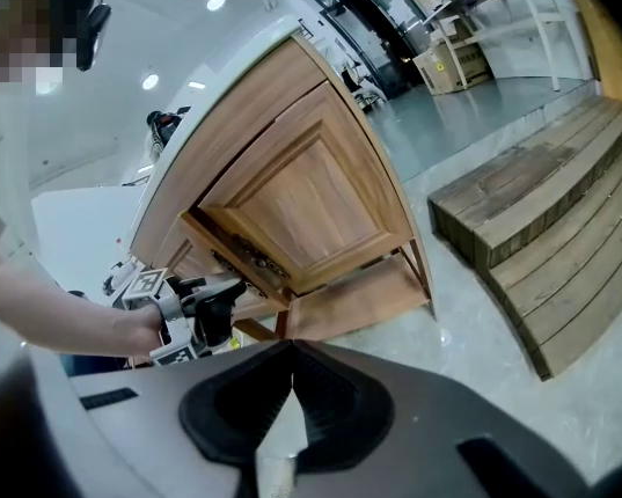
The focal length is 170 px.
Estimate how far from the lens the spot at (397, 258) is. Close to 0.602 m.
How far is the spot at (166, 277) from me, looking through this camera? Maybe 0.217 m.
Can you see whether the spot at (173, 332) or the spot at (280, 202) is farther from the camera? The spot at (280, 202) lies farther out.
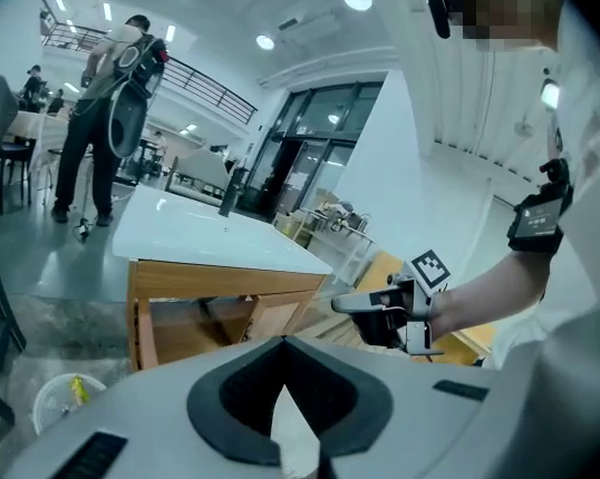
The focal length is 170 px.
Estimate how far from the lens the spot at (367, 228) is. Close to 2.131 m.
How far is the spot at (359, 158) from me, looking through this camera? Maybe 2.927 m.
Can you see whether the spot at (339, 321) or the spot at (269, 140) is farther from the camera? The spot at (269, 140) lies farther out.
